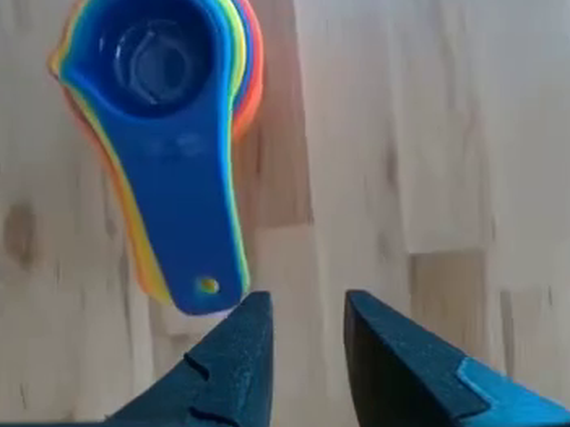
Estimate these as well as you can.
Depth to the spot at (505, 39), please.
around 10.4in
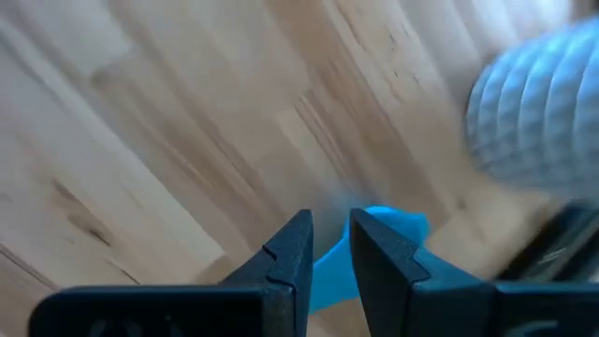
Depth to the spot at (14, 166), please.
around 7.1in
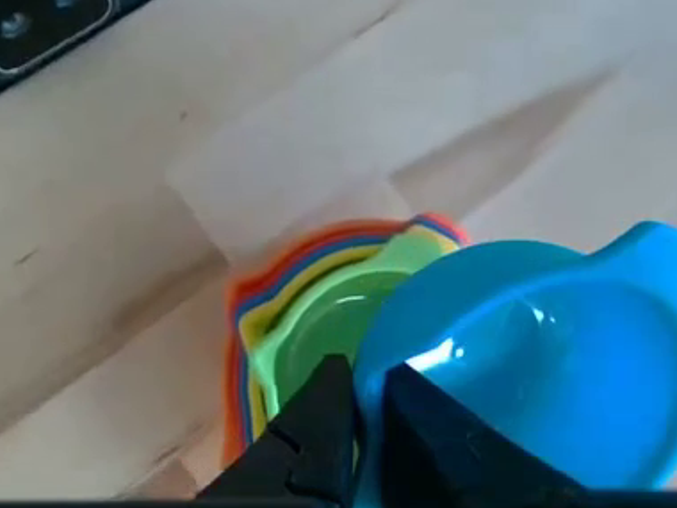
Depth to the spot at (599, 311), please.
around 4.6in
